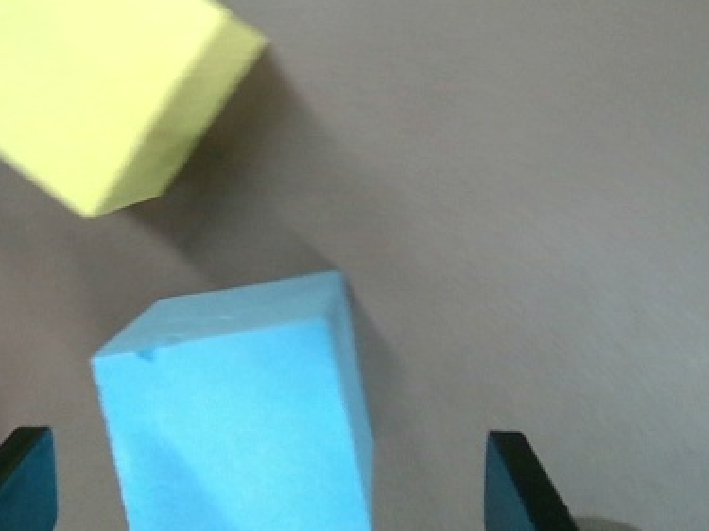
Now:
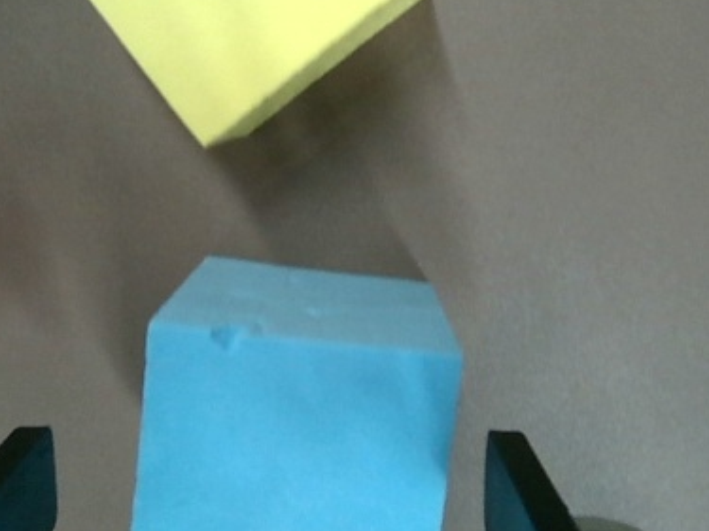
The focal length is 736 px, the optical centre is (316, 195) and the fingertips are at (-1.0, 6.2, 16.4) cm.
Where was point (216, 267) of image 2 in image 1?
[163, 305]
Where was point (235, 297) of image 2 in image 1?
[168, 323]
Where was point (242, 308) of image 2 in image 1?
[169, 329]
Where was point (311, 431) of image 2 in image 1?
[234, 407]
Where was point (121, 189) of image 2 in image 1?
[79, 268]
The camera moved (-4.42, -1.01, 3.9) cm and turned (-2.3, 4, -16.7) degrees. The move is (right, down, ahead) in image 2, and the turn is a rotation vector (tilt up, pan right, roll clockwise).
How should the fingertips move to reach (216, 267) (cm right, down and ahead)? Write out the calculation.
In image 1: (163, 305)
Lens distortion: small
Without the rotation = (163, 305) rotated by (2.3, -4, 16.7) degrees = (89, 220)
Parallax in x = 89 − 216 = -127 px
Pixels from centre = 89 − 316 = -227 px
Depth = (focal length × move right − pixels from centre × move ahead) / parallax = (736 × (-4.42) − (-227) × 3.9) / (-127) = (-3253.12 − (-885.3)) / (-127) = -2367.82 / (-127) = 18.6 cm
Right of the camera = (x − centre x) × depth / focal length = (216 − 316) × 18.6 / 736 = -2.5 cm
Down from the camera = (y − centre y) × depth / focal length = (267 − 195) × 18.6 / 736 = 1.8 cm
Offset = (right, down, depth) − fingertips = (-2.5, 1.8, 18.6) − (-1.0, 6.2, 16.4) = (-1.5, -4.4, 2.2) cm
Between the fingers? no
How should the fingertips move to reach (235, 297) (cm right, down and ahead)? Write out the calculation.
In image 1: (168, 323)
Lens distortion: small
Without the rotation = (168, 323) rotated by (2.3, -4, 16.7) degrees = (88, 239)
Parallax in x = 88 − 235 = -147 px
Pixels from centre = 88 − 316 = -228 px
Depth = (focal length × move right − pixels from centre × move ahead) / parallax = (736 × (-4.42) − (-228) × 3.9) / (-147) = (-3253.12 − (-889.2)) / (-147) = -2363.92 / (-147) = 16.1 cm
Right of the camera = (x − centre x) × depth / focal length = (235 − 316) × 16.1 / 736 = -1.8 cm
Down from the camera = (y − centre y) × depth / focal length = (297 − 195) × 16.1 / 736 = 2.2 cm
Offset = (right, down, depth) − fingertips = (-1.8, 2.2, 16.1) − (-1.0, 6.2, 16.4) = (-0.8, -4.0, -0.3) cm
Between the fingers? no
